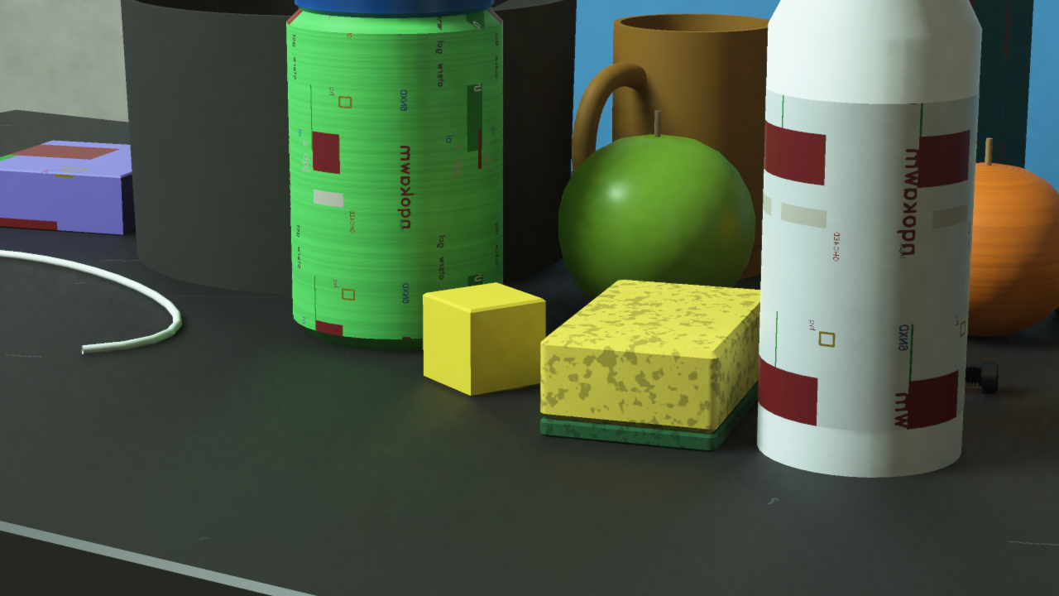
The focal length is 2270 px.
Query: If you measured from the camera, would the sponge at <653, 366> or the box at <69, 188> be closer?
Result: The sponge is closest.
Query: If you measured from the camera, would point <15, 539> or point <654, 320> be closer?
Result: Point <15, 539> is closest.
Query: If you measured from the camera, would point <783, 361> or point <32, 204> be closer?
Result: Point <783, 361> is closest.
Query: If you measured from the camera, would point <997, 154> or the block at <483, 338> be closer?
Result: The block at <483, 338> is closest.
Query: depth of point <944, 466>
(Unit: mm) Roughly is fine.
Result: The camera is 710 mm from point <944, 466>.
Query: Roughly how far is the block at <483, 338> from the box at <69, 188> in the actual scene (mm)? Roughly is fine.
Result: Approximately 337 mm.
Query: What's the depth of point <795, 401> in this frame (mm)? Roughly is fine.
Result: Around 705 mm.
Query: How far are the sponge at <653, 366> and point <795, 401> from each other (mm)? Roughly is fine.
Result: I get 48 mm.
